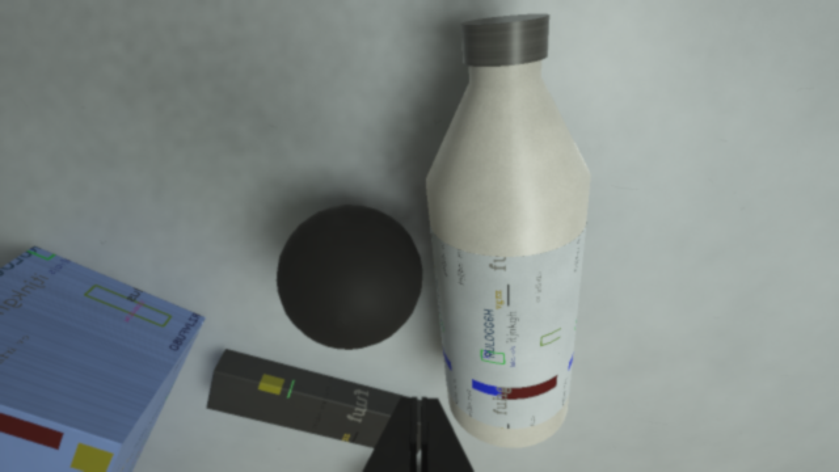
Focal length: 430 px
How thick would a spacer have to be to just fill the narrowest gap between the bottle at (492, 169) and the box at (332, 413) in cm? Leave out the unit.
4.5
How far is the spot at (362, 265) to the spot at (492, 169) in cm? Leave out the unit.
6.3
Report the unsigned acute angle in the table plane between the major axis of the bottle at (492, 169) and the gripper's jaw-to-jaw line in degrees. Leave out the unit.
84
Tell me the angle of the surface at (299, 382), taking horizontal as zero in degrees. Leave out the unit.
90
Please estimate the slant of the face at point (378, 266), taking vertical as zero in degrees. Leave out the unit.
40
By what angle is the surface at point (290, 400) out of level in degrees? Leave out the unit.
0
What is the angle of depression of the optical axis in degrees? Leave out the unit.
60
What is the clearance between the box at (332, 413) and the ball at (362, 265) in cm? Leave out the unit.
7.3
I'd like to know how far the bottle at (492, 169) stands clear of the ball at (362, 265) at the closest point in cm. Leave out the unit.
0.6
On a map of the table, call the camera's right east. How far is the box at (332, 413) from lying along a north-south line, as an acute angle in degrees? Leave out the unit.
70
